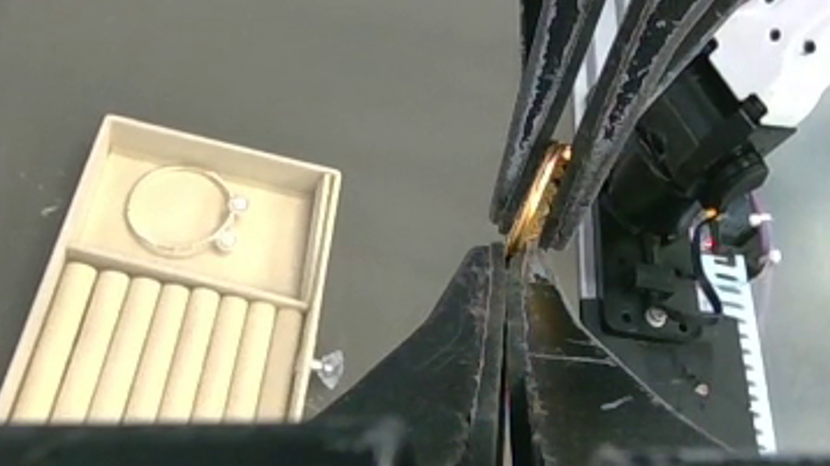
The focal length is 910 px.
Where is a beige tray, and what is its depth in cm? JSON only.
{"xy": [135, 337], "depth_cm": 44.6}
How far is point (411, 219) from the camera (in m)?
0.56
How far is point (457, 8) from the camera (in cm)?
68.3
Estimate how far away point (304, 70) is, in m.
0.60
